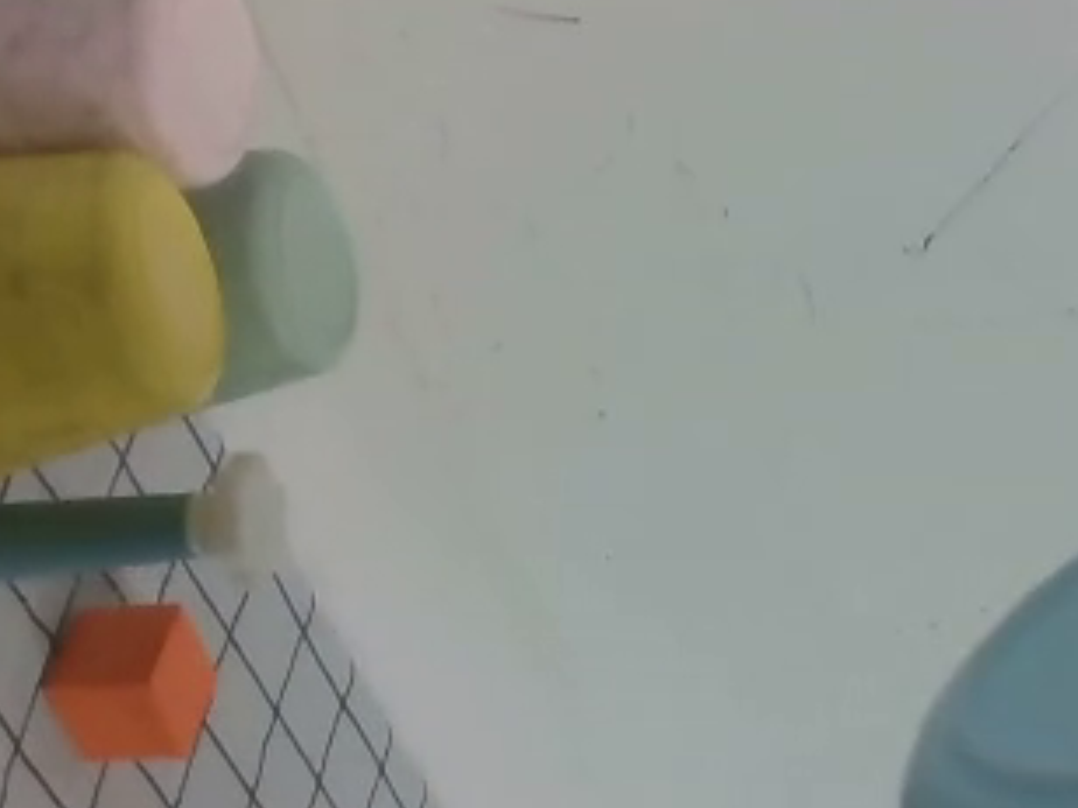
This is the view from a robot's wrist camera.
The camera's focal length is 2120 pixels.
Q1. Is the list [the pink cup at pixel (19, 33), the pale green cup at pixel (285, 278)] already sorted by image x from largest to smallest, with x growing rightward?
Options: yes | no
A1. no

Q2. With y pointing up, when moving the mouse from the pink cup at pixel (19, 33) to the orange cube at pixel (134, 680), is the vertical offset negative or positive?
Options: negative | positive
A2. negative

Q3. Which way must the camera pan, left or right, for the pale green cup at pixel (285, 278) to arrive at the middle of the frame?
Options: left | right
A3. left

